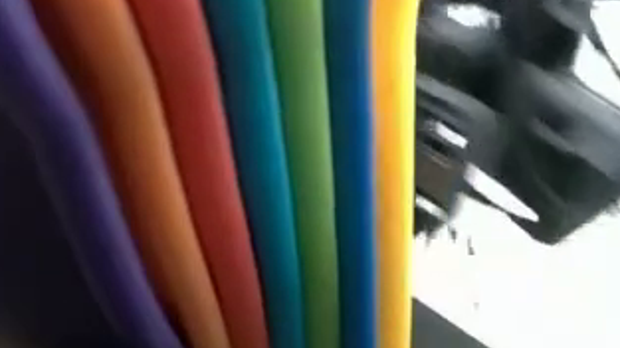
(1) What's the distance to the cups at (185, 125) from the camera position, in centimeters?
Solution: Estimated at 6.6 cm.
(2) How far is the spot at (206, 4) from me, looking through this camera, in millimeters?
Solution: Its depth is about 63 mm.
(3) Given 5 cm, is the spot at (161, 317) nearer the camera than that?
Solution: No
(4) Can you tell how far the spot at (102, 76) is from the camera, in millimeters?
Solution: Roughly 60 mm.
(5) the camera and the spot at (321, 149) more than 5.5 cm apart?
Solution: Yes
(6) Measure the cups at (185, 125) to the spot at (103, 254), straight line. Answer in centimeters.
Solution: Around 1.6 cm.
